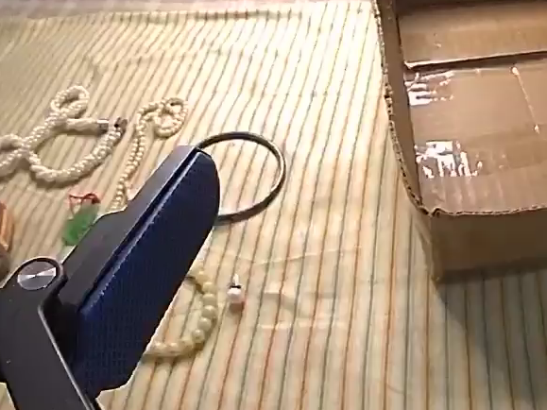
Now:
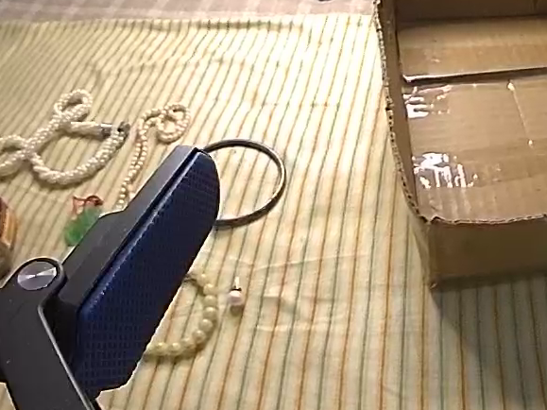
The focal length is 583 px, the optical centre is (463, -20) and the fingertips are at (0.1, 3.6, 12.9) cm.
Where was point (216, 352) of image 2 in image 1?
[216, 352]
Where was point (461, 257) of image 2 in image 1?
[466, 249]
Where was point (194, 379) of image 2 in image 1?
[193, 379]
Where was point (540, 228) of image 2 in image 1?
out of view
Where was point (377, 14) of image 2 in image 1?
[376, 0]
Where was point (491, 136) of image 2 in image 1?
[496, 122]
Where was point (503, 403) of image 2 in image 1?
[511, 401]
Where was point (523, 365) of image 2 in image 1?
[532, 360]
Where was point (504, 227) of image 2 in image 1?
[508, 217]
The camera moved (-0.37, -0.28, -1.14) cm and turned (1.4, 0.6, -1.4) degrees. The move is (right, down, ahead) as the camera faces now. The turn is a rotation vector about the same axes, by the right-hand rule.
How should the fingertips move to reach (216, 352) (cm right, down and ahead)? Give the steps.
Match in image 1: (216, 352)
Lens distortion: too large to triangulate
Estimated depth ≈ 22.6 cm
Right of the camera ≈ -12.2 cm
Down from the camera ≈ 18.4 cm
From the fingertips = (right, down, depth) - fingertips = (-12.2, 18.4, 22.6) - (0.1, 3.6, 12.9) = (-12.3, 14.8, 9.7) cm
Between the fingers? no
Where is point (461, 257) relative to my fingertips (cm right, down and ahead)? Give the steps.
Match in image 1: (466, 249)
Lens distortion: too large to triangulate
Estimated depth ≈ 25.2 cm
Right of the camera ≈ -0.1 cm
Down from the camera ≈ 13.0 cm
From the fingertips = (right, down, depth) - fingertips = (-0.1, 13.0, 25.2) - (0.1, 3.6, 12.9) = (-0.2, 9.4, 12.3) cm
Between the fingers? no
